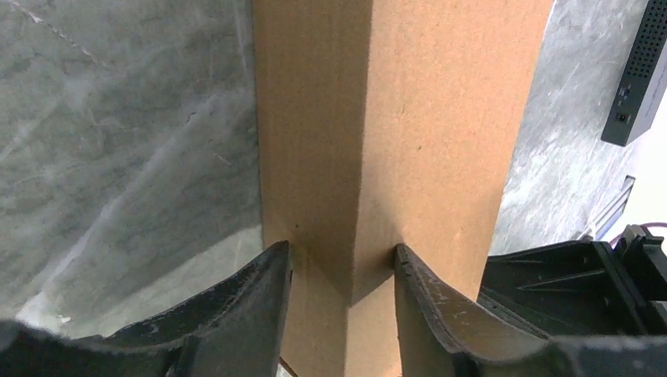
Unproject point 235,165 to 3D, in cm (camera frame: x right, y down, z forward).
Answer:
(-3.3, -0.8, 14.8)

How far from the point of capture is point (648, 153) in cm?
65.7

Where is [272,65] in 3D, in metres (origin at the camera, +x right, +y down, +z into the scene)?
(-0.018, -0.037, 0.132)

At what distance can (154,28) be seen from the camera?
116mm

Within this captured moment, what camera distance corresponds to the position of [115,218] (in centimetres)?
12.7

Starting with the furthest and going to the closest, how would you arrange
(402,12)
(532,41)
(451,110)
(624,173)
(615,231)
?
(615,231), (624,173), (532,41), (451,110), (402,12)

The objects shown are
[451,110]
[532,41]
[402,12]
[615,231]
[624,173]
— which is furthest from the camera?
[615,231]

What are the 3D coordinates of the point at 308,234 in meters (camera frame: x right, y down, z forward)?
(-0.008, 0.016, 0.145)

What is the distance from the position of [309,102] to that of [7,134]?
72 mm

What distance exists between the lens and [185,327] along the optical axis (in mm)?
77

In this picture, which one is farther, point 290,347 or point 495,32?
point 290,347

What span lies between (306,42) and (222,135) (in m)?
0.043

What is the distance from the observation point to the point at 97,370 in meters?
0.045

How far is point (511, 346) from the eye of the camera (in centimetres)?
6.4

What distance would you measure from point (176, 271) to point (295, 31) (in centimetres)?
8.8

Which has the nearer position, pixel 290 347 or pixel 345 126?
pixel 345 126

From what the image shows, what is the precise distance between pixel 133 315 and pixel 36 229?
0.143 feet

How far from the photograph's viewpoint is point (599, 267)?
0.728 ft

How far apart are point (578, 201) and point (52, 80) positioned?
52.0 centimetres

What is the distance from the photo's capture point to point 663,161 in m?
0.644

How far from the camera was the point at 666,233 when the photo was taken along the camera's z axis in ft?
2.237

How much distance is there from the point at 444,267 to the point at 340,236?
0.066 meters

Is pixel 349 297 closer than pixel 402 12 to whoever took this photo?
No
